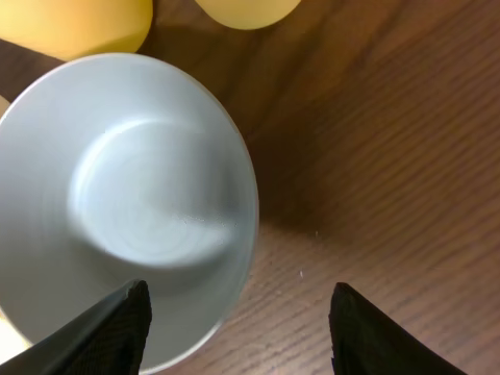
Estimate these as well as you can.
The yellow cup at pixel [70, 29] lies to the gripper's left.
To line up on the yellow cup at pixel [70, 29], the camera view shows the gripper should go up.
For the fingertips to be even with the yellow cup at pixel [70, 29], the arm must advance eight centimetres.
